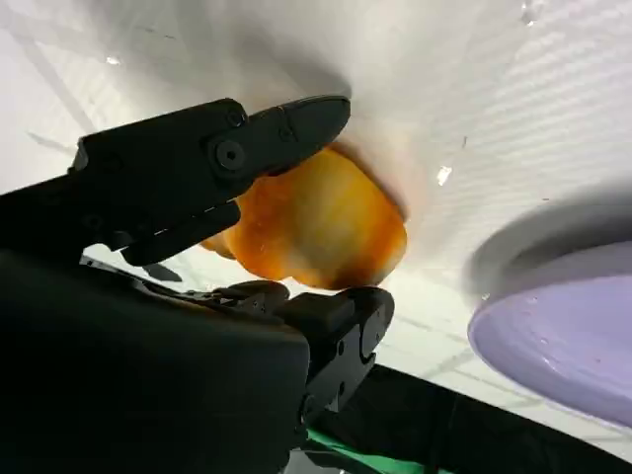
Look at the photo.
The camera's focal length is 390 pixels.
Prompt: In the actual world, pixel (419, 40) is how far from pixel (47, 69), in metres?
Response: Around 0.17 m.

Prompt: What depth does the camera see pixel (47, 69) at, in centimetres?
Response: Around 18 cm.

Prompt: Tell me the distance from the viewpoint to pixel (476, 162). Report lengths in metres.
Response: Around 0.13 m.

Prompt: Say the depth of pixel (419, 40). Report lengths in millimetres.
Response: Around 102 mm.

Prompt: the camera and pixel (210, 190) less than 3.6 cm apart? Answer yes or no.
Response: No.

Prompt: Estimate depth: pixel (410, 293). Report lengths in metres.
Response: Around 0.24 m.

